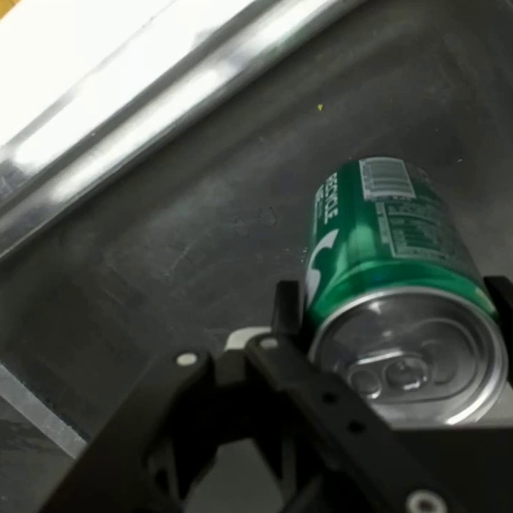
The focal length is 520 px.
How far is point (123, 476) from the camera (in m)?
0.08
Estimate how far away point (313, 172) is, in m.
0.39
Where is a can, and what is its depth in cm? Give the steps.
Location: (400, 314)
Edges: (305, 304), (481, 281)
Span in the image = √((481 - 305)² + (304 - 281)²) = 177 px
Physical span ≈ 4.8 cm
Depth = focal length × physical span / span in the image = 520 × 4.8 / 177 = 14.1 cm
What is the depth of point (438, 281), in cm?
13.3
